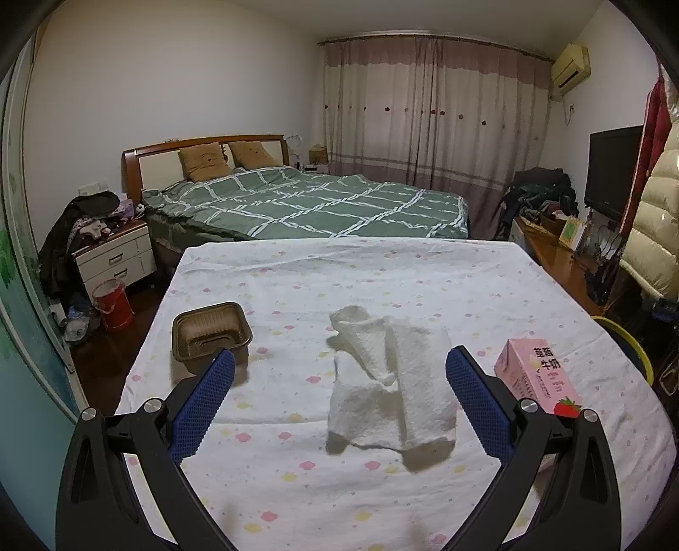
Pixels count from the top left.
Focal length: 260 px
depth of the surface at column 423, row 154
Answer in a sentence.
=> From where the picture was taken, the surface at column 423, row 154 is about 2.72 m away.
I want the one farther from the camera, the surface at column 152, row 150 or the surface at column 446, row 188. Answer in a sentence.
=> Looking at the surface at column 152, row 150 and the surface at column 446, row 188, the one further back is the surface at column 446, row 188.
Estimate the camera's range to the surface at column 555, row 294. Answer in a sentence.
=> The z-distance from the camera to the surface at column 555, row 294 is 0.34 m.
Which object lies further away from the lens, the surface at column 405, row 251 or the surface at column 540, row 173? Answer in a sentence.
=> Depth comparison of the surface at column 405, row 251 and the surface at column 540, row 173: the farther is the surface at column 540, row 173.
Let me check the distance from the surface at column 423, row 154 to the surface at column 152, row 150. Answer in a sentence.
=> A string stretched from the surface at column 423, row 154 to the surface at column 152, row 150 would measure 2.81 m.
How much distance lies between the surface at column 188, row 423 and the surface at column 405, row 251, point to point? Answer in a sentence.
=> As the crow flies, the surface at column 188, row 423 to the surface at column 405, row 251 is 0.39 m.
